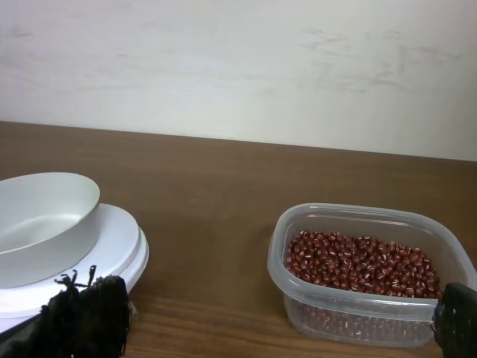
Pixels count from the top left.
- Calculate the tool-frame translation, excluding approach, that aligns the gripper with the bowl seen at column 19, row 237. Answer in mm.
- Left 254 mm and down 104 mm
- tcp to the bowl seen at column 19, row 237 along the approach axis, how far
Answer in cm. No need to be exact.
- Roughly 18 cm
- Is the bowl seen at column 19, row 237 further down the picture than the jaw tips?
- No
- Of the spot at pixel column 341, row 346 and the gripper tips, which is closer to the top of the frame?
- The gripper tips
